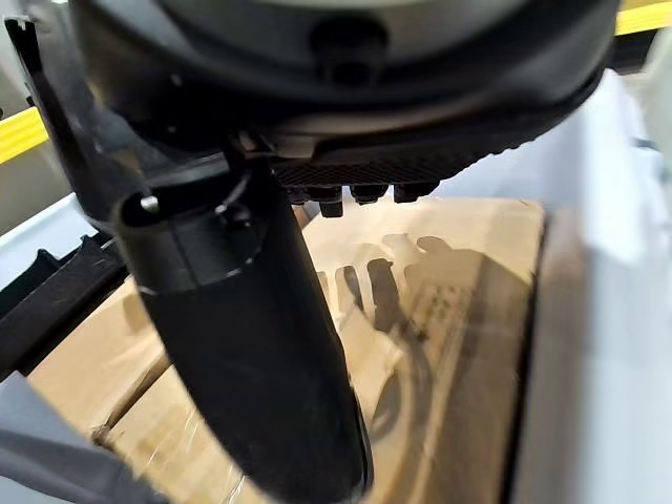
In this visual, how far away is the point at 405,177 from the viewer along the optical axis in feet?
0.261

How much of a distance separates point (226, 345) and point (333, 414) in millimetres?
32

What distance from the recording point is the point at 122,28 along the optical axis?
1.92 inches

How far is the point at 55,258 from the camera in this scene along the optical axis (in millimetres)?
398

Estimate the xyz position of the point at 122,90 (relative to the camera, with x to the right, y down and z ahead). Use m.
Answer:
(-0.036, -0.028, 0.052)

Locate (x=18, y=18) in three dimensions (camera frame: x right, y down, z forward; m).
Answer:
(-0.078, -0.060, 0.075)

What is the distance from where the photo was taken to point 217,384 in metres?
0.067

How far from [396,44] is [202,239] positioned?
0.045m

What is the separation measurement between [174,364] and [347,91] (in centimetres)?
6.3

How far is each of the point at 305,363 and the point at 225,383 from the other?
0.017m

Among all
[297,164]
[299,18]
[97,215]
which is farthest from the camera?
[97,215]

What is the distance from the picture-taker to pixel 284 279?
6.4cm

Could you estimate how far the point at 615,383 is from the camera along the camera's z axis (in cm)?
11.4

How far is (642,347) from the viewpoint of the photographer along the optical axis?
0.387 ft

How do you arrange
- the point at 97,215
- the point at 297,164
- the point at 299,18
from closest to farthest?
the point at 299,18
the point at 297,164
the point at 97,215

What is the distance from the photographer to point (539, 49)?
0.167 ft

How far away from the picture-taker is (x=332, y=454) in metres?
0.080

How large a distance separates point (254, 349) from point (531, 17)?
0.242 ft

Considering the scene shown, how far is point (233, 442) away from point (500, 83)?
0.299 ft

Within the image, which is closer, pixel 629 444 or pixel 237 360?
pixel 237 360

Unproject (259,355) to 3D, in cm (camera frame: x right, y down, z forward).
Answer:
(-1.6, 1.9, 6.6)

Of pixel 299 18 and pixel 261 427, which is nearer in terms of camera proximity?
pixel 299 18

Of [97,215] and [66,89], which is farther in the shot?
[97,215]
